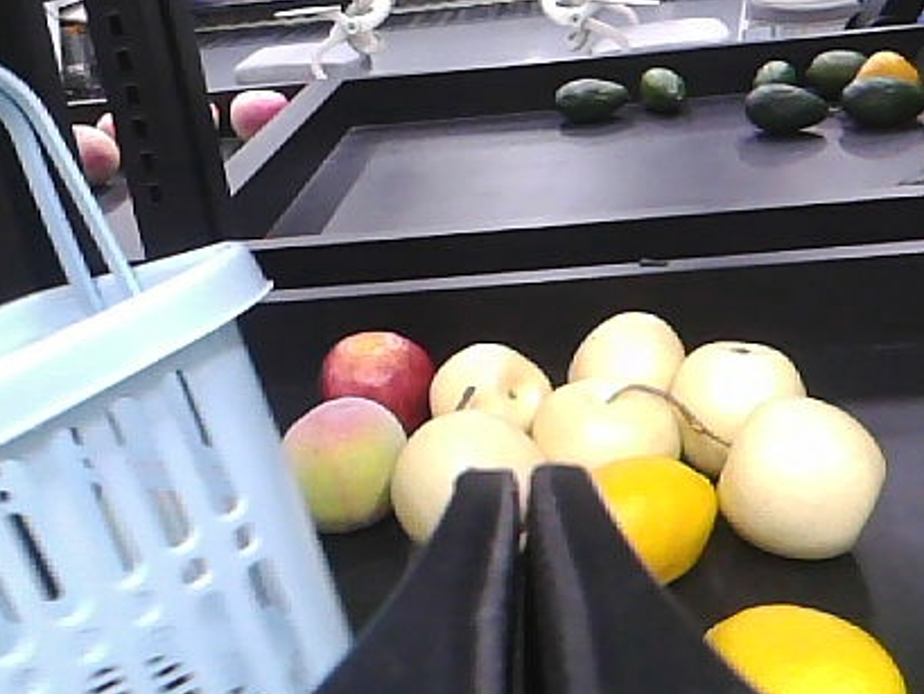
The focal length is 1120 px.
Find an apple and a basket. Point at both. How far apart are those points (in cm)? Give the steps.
Apple: at (342, 450), depth ≈ 63.2 cm
Basket: at (64, 588), depth ≈ 30.8 cm
Difference across the image ≈ 2.9 cm
Depth difference = 63.2 - 30.8 = 32.4 cm
Distance = √(difference across the image² + depth difference²) = √(2.9² + 32.4²) = 32.5 cm
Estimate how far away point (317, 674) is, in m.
0.367
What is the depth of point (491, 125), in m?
1.533
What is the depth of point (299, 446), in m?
0.636
